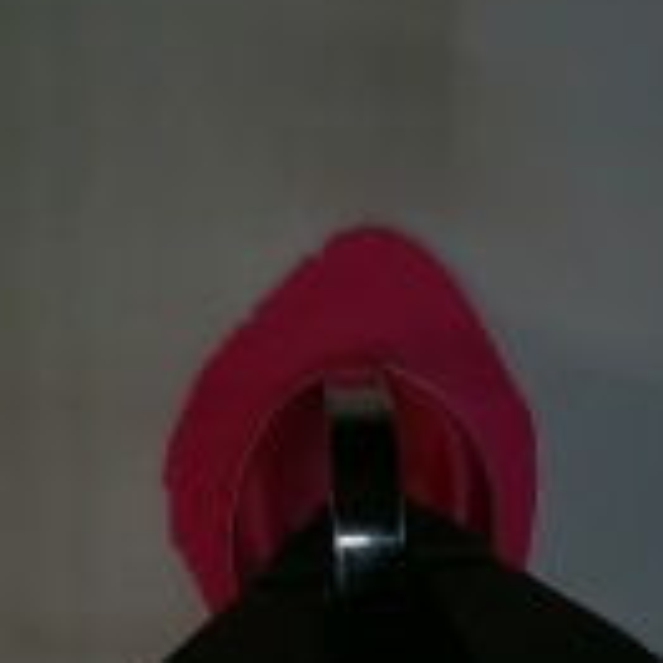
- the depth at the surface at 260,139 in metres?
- Estimated at 0.201 meters.
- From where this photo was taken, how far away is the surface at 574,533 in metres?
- It's 0.205 meters away.
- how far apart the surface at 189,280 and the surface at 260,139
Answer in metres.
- 0.032 meters or so.
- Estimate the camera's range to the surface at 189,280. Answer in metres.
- Depth: 0.198 meters.
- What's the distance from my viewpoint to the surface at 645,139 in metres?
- It's about 0.206 meters away.
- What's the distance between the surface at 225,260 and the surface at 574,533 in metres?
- I get 0.104 meters.
